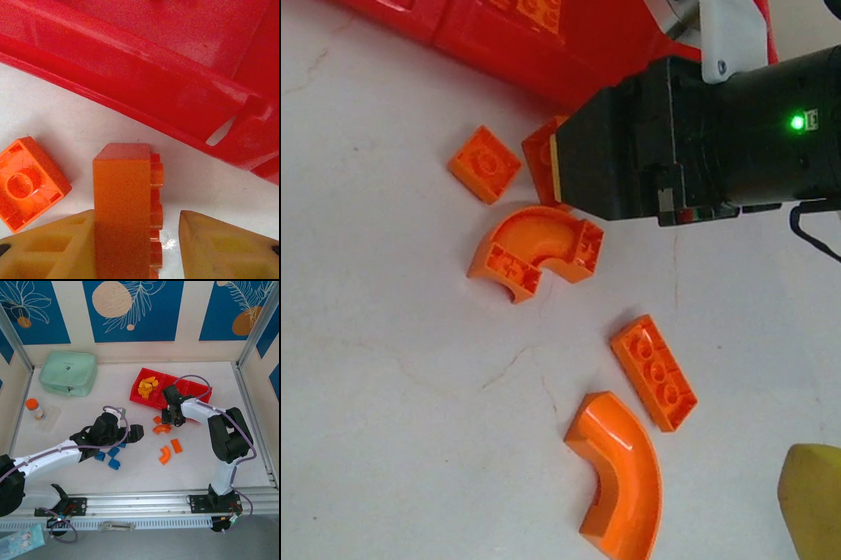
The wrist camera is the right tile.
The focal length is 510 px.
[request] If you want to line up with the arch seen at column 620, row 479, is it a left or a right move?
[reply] Right
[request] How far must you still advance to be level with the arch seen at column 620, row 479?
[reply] About 12.2 centimetres
